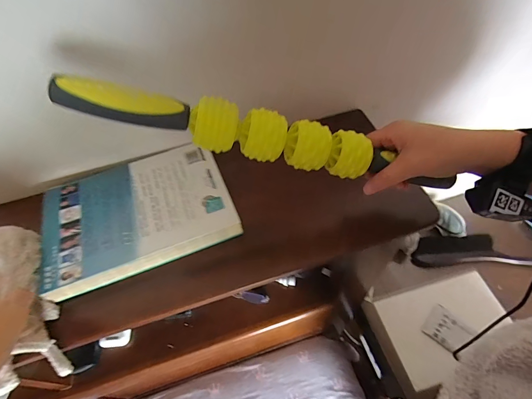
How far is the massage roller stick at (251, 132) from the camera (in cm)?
30.7
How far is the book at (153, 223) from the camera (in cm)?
41.7
